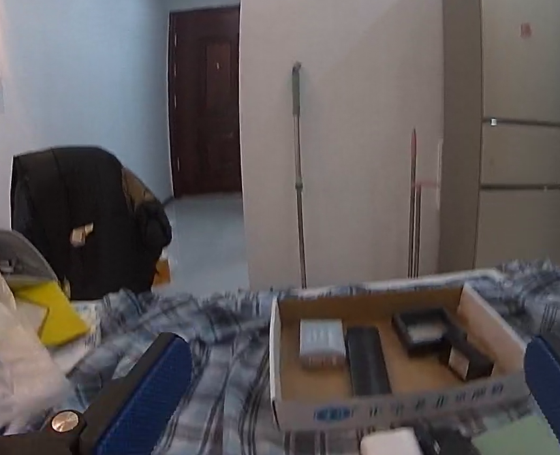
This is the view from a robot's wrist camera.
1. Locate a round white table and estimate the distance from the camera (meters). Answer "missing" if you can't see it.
missing
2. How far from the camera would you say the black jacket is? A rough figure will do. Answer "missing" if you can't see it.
Close to 1.39 m.
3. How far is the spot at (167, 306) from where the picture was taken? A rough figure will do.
Estimated at 0.50 m.
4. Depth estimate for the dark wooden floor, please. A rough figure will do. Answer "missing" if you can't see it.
missing
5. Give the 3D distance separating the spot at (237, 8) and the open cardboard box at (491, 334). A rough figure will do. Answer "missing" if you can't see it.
Estimated: 4.45 m.
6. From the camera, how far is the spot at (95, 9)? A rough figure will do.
Somewhere near 2.45 m.
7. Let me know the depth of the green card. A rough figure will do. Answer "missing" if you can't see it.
Close to 0.25 m.
